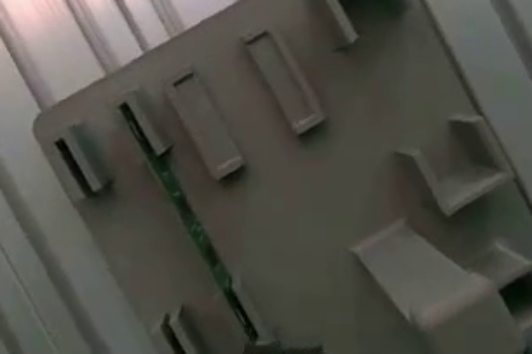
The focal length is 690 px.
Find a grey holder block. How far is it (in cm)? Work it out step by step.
Pixel: (464, 323)
Endpoints: (410, 321), (477, 274)
Size in the image = sqrt((477 - 410)^2 + (321 - 274)^2) = 82 px
True size ≈ 2.8 cm
Depth = focal length * true size / size in the image = 690 * 2.8 / 82 = 23.6 cm
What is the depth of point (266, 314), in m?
0.365
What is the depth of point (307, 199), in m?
0.362
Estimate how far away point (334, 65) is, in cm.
36.1
